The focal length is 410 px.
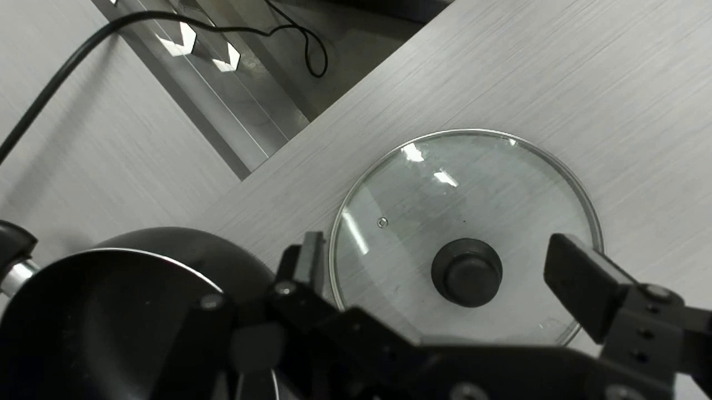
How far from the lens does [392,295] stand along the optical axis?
0.407 meters

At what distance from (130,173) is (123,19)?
5.70 inches

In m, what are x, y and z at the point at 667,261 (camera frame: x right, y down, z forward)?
(0.282, 0.054, 0.372)

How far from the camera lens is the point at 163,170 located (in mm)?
403

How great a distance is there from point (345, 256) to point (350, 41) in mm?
968

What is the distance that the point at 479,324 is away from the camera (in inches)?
15.84

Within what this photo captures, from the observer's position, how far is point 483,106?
14.36 inches

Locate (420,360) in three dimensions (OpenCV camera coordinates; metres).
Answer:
(0.013, 0.032, 0.083)

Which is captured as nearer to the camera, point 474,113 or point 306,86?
point 474,113

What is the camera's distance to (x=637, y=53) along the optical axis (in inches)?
13.54

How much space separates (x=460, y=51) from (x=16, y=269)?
16.12 inches

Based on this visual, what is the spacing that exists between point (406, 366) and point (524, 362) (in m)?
0.029

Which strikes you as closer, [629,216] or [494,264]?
[494,264]

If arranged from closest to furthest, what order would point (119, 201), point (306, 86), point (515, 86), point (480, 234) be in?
point (515, 86)
point (480, 234)
point (119, 201)
point (306, 86)

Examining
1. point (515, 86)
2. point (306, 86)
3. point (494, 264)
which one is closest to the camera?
point (494, 264)

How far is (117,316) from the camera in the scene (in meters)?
0.426

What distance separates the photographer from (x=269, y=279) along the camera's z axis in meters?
0.389

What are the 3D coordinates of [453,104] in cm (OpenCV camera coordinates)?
(8.6, -8.7, 36.7)

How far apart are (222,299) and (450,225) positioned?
0.307 meters

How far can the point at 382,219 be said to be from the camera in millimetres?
393

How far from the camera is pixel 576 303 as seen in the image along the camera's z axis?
13.9 centimetres

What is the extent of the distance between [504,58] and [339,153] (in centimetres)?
16.7

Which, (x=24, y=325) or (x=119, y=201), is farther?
(x=119, y=201)
